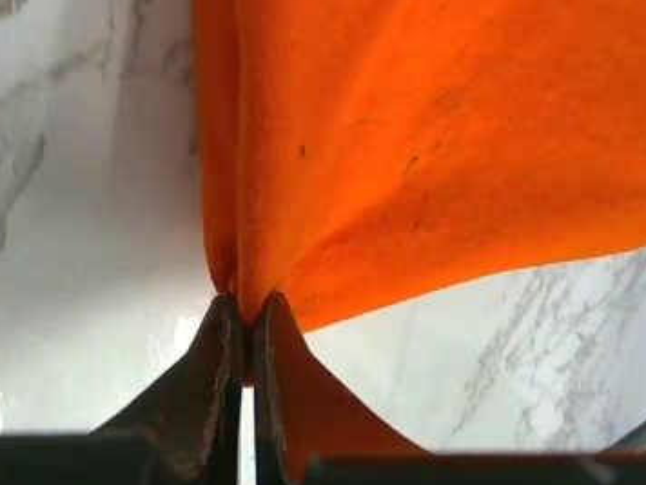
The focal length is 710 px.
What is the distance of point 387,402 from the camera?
255 mm

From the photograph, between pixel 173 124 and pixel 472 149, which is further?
pixel 472 149

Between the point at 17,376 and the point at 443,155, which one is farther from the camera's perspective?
the point at 443,155

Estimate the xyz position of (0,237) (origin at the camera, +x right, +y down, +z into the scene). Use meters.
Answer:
(-0.059, -0.001, 0.126)

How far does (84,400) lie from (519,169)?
0.12 m

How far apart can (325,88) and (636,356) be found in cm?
35.4

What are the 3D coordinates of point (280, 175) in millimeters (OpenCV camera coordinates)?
(-9, -13, 141)

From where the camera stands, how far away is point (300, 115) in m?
0.14

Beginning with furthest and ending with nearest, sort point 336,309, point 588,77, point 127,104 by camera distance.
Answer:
point 588,77 > point 336,309 > point 127,104

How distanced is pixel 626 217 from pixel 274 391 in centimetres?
16.5

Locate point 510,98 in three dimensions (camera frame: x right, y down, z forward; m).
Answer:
(0.047, -0.036, 0.183)

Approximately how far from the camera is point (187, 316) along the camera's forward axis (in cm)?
16.8

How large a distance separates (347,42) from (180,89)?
3.5 centimetres

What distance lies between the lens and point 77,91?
0.404 feet

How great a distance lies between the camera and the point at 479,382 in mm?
299

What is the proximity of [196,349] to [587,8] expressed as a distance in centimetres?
14.0

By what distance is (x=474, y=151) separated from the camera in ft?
0.59

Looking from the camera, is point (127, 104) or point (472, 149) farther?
point (472, 149)

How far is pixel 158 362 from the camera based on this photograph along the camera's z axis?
0.17 meters

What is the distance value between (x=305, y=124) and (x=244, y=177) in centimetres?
1.7

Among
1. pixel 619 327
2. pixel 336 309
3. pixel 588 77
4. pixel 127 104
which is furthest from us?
pixel 619 327

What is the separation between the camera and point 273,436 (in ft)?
0.26

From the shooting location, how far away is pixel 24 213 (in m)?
0.13
